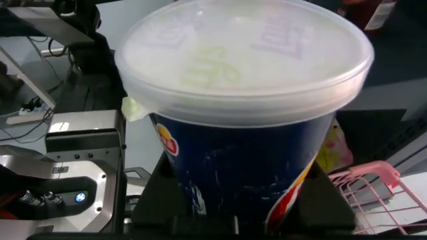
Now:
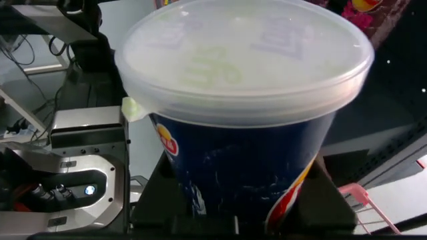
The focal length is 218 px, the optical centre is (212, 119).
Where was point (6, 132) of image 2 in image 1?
[21, 109]
